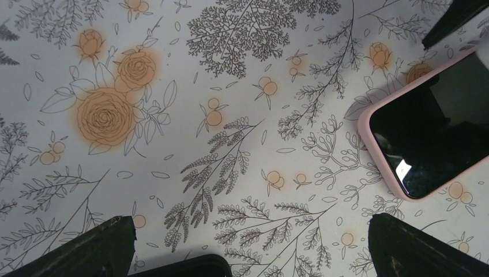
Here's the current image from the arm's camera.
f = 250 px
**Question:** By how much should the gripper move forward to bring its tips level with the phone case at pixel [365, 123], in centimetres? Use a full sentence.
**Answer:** The approach-axis offset between the TCP and the phone case at pixel [365, 123] is 9.6 centimetres.

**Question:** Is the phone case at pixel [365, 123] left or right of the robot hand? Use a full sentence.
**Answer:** The side of the gripper that the phone case at pixel [365, 123] is on is the right.

